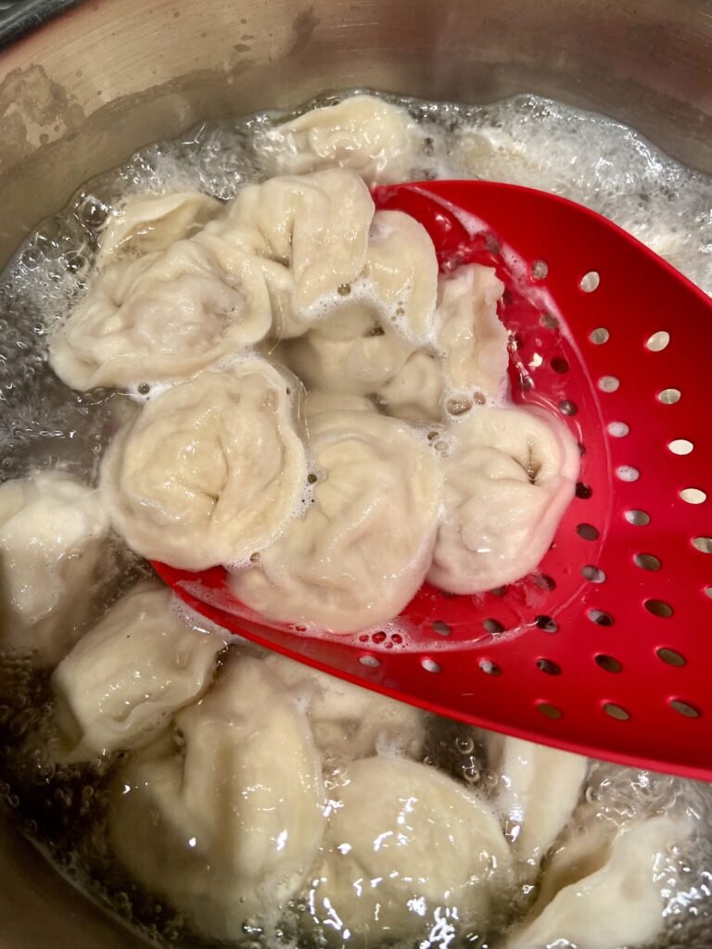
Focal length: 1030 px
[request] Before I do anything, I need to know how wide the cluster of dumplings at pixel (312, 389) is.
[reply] 0.101 m
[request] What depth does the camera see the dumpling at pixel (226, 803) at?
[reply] 0.191 m
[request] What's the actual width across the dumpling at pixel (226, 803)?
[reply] 0.040 m
